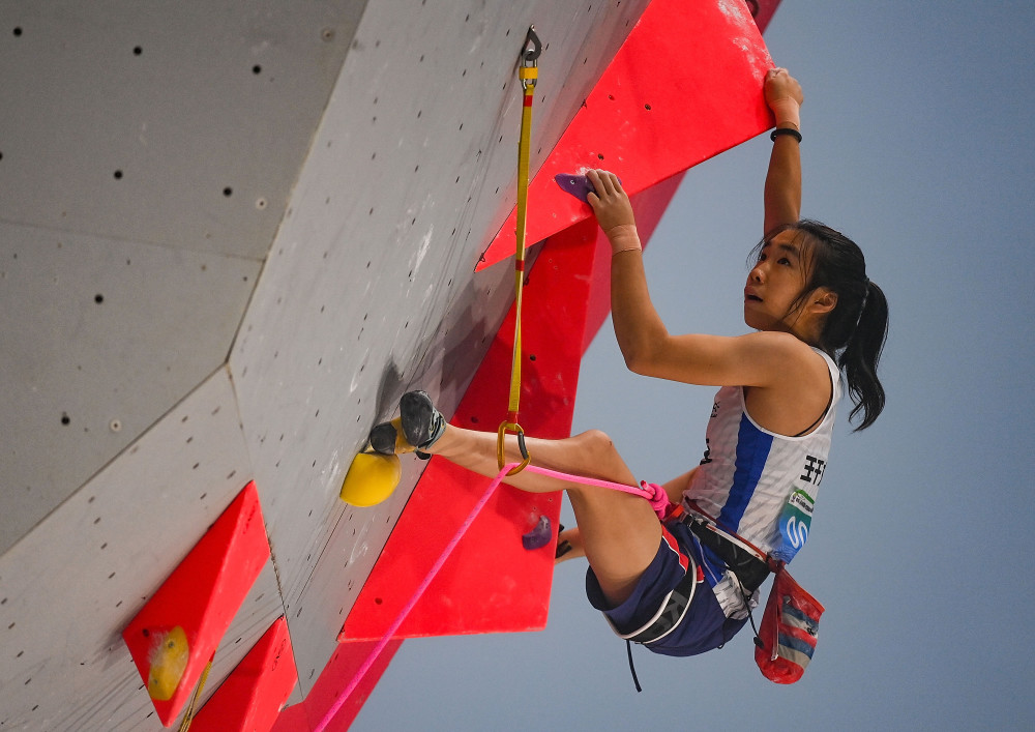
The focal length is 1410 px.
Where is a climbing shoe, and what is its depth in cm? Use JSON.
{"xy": [420, 420], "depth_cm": 244.4}
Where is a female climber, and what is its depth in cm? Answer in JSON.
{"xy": [743, 429], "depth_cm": 290.5}
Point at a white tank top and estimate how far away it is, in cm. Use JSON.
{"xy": [756, 476], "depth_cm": 290.1}
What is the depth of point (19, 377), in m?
1.765
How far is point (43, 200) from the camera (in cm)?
174.8
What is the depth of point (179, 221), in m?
1.762
